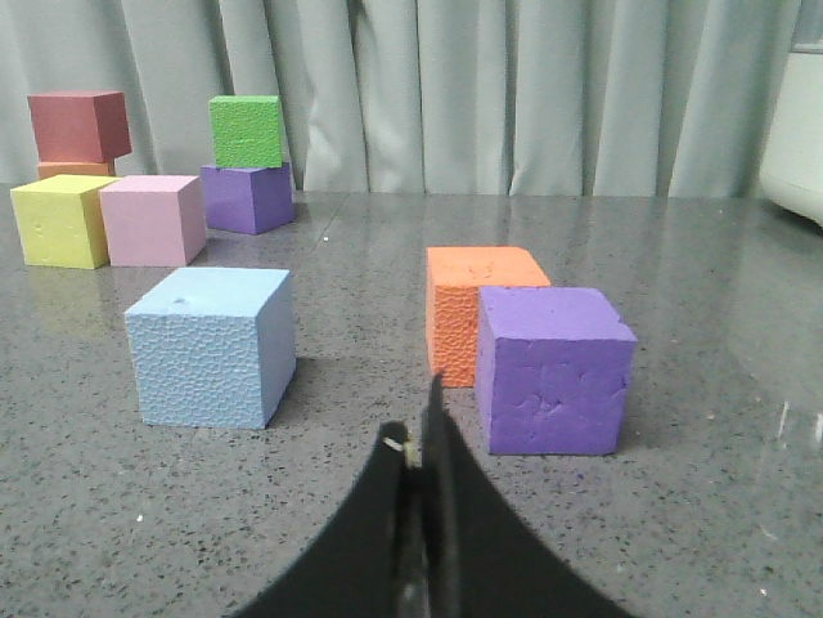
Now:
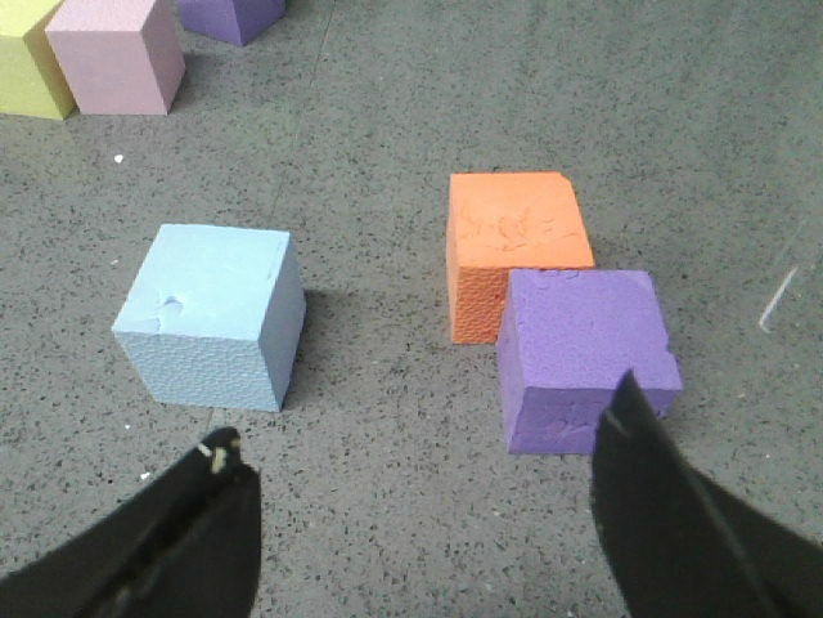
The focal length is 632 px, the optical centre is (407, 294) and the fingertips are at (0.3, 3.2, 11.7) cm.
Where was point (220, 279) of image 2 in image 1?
[225, 289]
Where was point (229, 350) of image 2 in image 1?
[227, 333]
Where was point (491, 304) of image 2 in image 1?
[466, 333]
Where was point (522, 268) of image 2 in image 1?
[490, 286]
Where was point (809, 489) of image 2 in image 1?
[792, 478]
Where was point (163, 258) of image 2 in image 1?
[176, 282]
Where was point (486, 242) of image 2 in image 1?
[458, 275]
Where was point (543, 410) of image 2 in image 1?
[515, 374]
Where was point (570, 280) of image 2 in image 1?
[531, 292]
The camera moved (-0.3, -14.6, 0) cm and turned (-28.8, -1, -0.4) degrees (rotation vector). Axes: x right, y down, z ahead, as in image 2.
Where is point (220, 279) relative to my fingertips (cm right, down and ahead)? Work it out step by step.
Same point in image 1: (225, 289)
Lens distortion: small
With the camera's turn undone = (225, 289) rotated by (28.8, 1, 0.4) degrees = (213, -61)
Shift in y = -61 - 279 = -340 px
Pixels from centre = -61 - 294 = -355 px
Depth = (focal length * move down - pixels from centre * move ahead) / shift = (632 * (-14.6) - (-355) * 0) / (-340) = (-9227.2 - 0) / (-340) = -9227.2 / (-340) = 27.1 cm
Right of the camera = (x - centre x) * depth / focal length = (220 - 407) * 27.1 / 632 = -8.0 cm
Down from the camera = (y - centre y) * depth / focal length = (279 - 294) * 27.1 / 632 = -0.6 cm
Offset = (right, down, depth) - fingertips = (-8.0, -0.6, 27.1) - (0.3, 3.2, 11.7) = (-8.3, -3.8, 15.4) cm
Between the fingers? no
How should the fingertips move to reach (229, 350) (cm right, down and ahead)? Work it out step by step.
Same point in image 1: (227, 333)
Lens distortion: small
With the camera's turn undone = (227, 333) rotated by (28.8, 1, 0.4) degrees = (222, -5)
Shift in y = -5 - 350 = -355 px
Pixels from centre = -5 - 294 = -299 px
Depth = (focal length * move down - pixels from centre * move ahead) / shift = (632 * (-14.6) - (-299) * 0) / (-355) = (-9227.2 - 0) / (-355) = -9227.2 / (-355) = 26.0 cm
Right of the camera = (x - centre x) * depth / focal length = (229 - 407) * 26.0 / 632 = -7.3 cm
Down from the camera = (y - centre y) * depth / focal length = (350 - 294) * 26.0 / 632 = 2.3 cm
Offset = (right, down, depth) - fingertips = (-7.3, 2.3, 26.0) - (0.3, 3.2, 11.7) = (-7.6, -0.9, 14.3) cm
Between the fingers? no
